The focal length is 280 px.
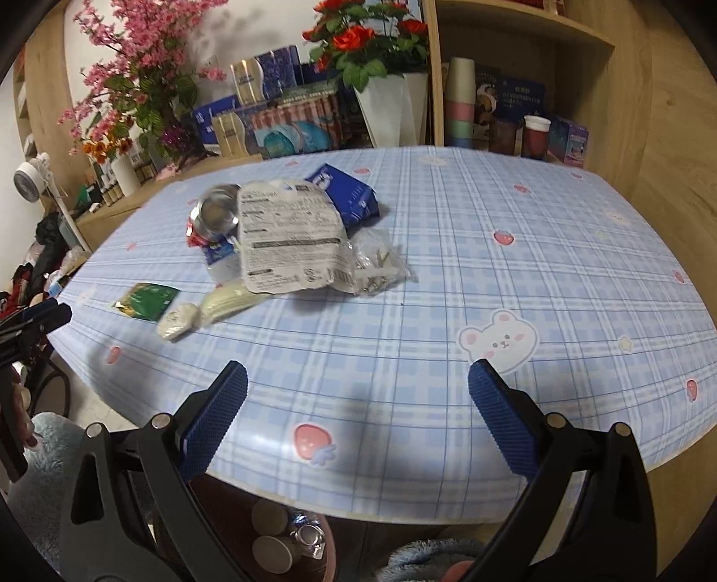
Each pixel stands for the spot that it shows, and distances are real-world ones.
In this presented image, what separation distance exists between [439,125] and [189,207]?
20.89 inches

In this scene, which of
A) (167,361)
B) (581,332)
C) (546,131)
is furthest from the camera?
(546,131)

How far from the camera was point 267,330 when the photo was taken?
0.729ft

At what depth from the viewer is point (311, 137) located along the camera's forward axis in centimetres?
55.1

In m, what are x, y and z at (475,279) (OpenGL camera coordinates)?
(0.106, 0.007, -0.237)

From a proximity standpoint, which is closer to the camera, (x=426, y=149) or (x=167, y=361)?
(x=167, y=361)

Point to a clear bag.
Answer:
[381,264]

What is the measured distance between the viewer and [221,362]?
0.663ft

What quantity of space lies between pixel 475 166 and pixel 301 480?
510 mm

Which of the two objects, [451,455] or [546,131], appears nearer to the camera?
[451,455]

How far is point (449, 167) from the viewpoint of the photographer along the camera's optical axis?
43.3cm

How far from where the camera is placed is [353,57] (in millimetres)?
396

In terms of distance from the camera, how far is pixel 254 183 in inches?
11.21

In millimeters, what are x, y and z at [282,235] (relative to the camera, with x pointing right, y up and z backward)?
(-71, 48, -246)

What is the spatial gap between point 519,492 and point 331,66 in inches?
28.54

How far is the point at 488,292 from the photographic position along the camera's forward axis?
0.224 metres

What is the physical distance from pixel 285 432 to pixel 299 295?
0.126 m

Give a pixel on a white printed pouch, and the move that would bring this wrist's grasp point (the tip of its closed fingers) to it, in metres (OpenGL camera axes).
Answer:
[287, 237], offset (-0.066, 0.082, -0.115)

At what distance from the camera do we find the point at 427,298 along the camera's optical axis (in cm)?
22.8
